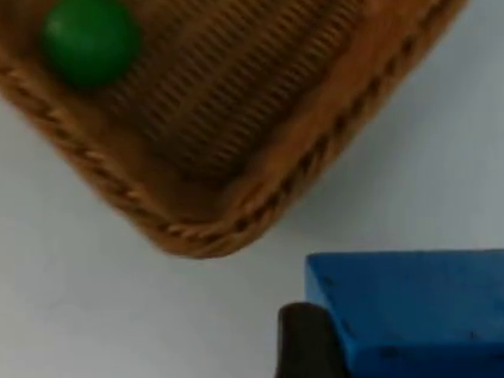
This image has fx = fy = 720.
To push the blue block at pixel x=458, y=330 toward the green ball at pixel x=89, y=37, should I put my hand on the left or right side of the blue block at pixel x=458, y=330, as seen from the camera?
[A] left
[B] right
[B] right
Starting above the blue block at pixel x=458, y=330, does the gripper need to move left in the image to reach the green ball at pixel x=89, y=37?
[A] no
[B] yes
[B] yes
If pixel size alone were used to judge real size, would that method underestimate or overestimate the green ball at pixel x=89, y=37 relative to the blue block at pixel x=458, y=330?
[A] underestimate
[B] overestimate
[A] underestimate
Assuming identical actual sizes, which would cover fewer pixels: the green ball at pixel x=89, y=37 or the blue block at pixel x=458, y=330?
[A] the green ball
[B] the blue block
[A] the green ball
